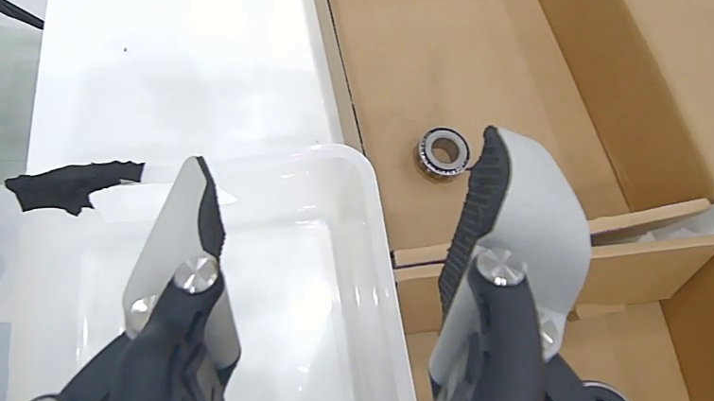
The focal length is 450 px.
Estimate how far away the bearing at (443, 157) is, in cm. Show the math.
Real size ≈ 3.9 cm
Opposite edges: (443, 127), (443, 180)
Size in the image = 180 − 127 = 53 px
Distance = focal length × real size ÷ size in the image = 450 × 3.9 ÷ 53 = 33.1 cm
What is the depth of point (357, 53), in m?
0.365
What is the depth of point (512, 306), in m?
0.077
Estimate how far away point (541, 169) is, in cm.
9.7
